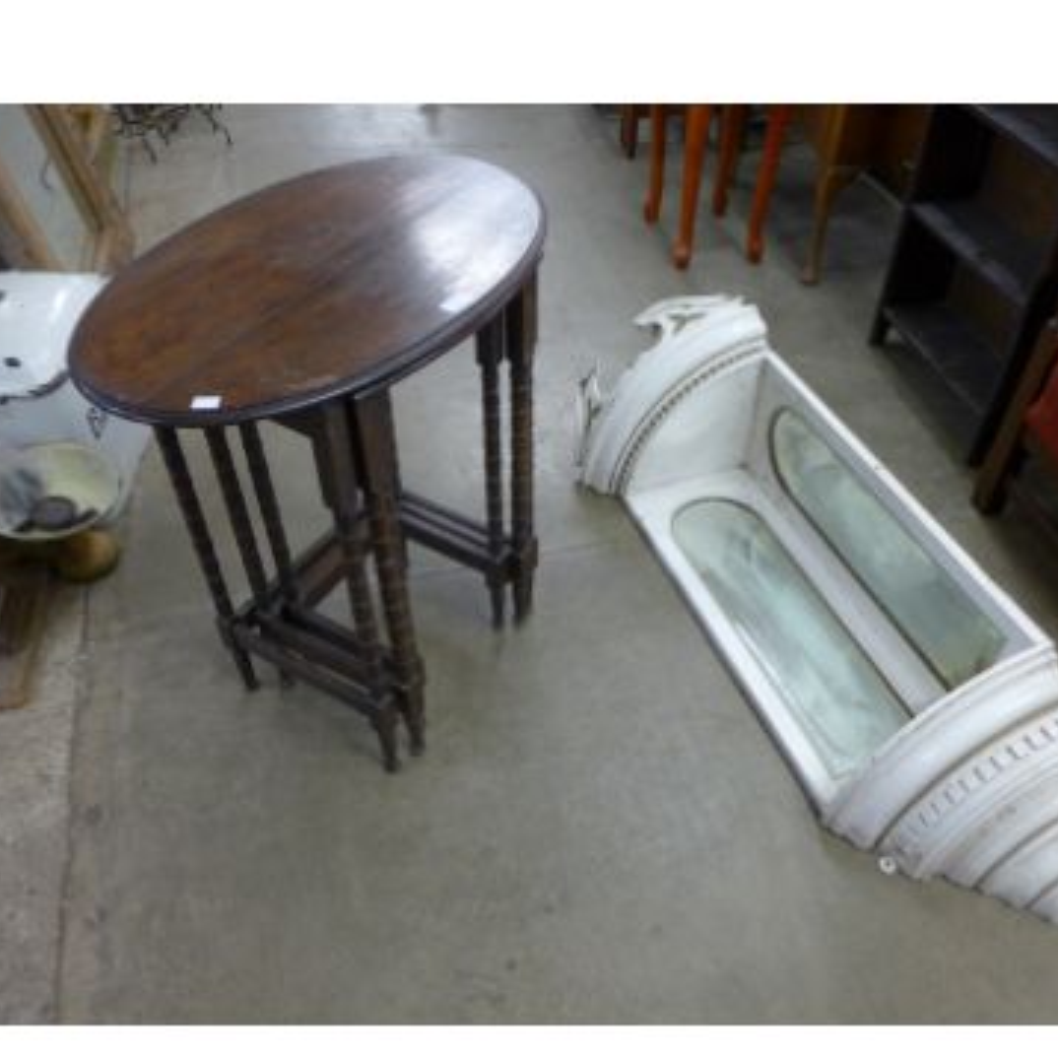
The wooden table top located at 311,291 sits 4.7 feet from the camera.
